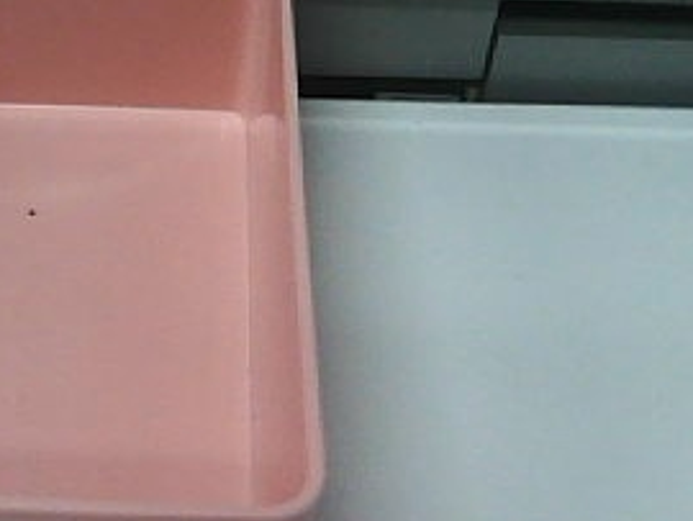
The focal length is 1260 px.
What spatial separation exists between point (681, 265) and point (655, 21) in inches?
5.20

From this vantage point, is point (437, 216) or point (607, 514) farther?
point (437, 216)

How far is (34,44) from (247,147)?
0.104 m

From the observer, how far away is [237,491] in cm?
41.5

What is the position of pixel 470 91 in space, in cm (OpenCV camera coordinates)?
(5.7, -7.9, 61.9)

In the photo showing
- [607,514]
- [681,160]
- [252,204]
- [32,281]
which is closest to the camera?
[607,514]

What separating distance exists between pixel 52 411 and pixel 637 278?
23.9 centimetres

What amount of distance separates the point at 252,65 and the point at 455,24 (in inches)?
3.91

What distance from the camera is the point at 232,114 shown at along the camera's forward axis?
0.576 metres

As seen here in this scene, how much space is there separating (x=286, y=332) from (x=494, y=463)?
0.121 m

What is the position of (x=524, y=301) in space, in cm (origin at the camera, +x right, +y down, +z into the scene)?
(6.8, 1.6, 50.6)

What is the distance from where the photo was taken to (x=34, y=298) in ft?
1.551

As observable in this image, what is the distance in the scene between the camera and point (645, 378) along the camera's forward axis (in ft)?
1.576

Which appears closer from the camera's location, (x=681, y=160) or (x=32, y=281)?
(x=32, y=281)

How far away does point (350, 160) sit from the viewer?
56.4 centimetres

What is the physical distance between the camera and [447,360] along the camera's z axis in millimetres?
477

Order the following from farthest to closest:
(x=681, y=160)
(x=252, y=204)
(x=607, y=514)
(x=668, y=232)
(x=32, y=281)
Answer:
(x=681, y=160) → (x=668, y=232) → (x=252, y=204) → (x=32, y=281) → (x=607, y=514)

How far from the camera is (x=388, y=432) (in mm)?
445

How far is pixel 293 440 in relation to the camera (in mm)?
321

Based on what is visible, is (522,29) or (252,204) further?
(522,29)

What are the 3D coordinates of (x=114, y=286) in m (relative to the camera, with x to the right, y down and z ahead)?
(-0.089, 0.009, 0.483)

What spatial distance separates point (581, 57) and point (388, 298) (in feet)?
0.583

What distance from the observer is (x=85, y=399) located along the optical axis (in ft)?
1.432
